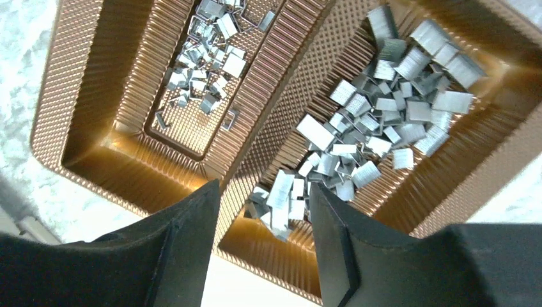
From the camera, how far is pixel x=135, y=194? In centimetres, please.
The depth is 18.6 centimetres.

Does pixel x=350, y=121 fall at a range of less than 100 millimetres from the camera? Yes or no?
no

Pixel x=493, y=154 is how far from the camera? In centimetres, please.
The camera is 14.5 centimetres from pixel x=493, y=154.

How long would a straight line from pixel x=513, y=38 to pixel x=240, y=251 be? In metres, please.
~0.195 metres

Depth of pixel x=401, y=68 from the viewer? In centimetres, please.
That's 16.5 centimetres.

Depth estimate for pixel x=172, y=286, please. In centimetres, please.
The camera is 8.2 centimetres from pixel x=172, y=286.

